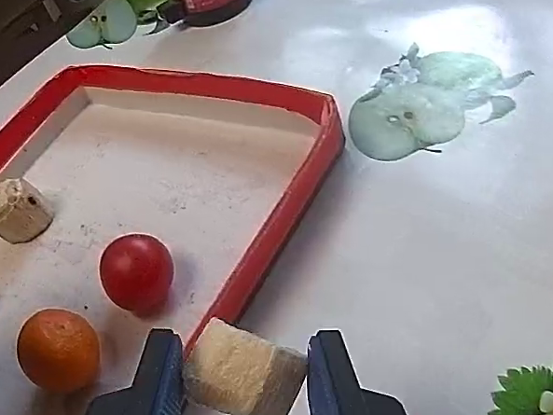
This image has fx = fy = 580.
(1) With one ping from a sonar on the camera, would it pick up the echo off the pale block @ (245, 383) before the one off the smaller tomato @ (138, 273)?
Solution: yes
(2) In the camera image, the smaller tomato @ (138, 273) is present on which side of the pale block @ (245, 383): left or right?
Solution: left
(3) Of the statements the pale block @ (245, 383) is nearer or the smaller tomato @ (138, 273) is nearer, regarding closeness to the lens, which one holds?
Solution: the pale block is nearer
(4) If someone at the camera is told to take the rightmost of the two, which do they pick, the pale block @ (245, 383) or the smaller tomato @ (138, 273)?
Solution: the pale block
